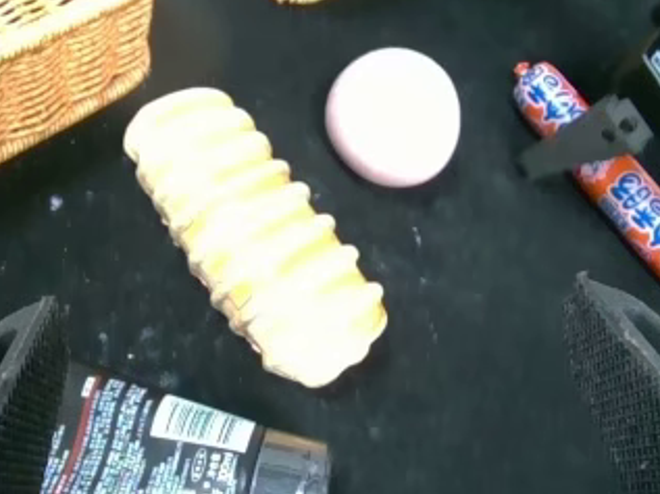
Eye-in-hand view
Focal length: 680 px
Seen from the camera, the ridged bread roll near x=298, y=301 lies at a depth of 0.275 metres.
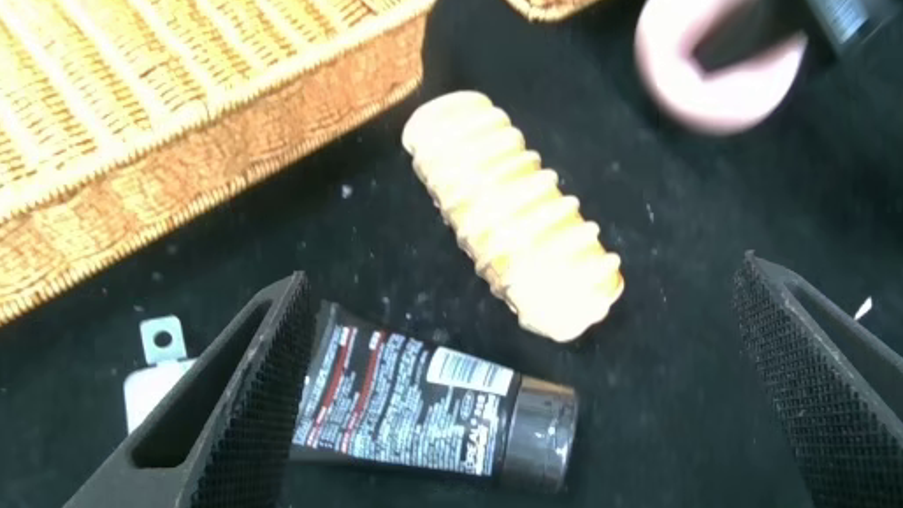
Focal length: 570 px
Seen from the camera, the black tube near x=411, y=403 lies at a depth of 0.246 metres.
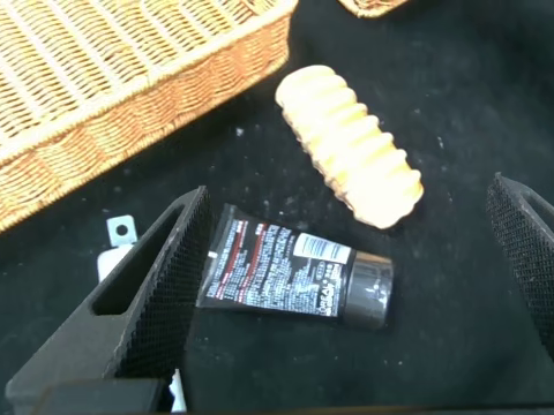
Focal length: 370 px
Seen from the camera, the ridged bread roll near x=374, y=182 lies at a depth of 0.274 metres.
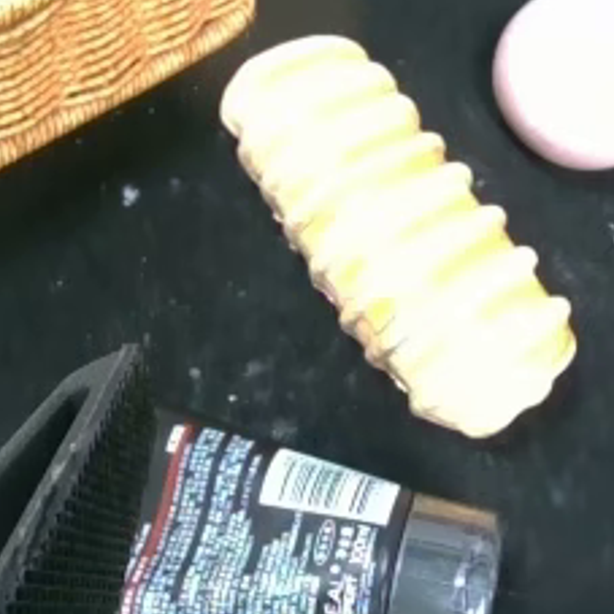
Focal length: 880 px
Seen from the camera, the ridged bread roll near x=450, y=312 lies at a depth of 0.265 metres.
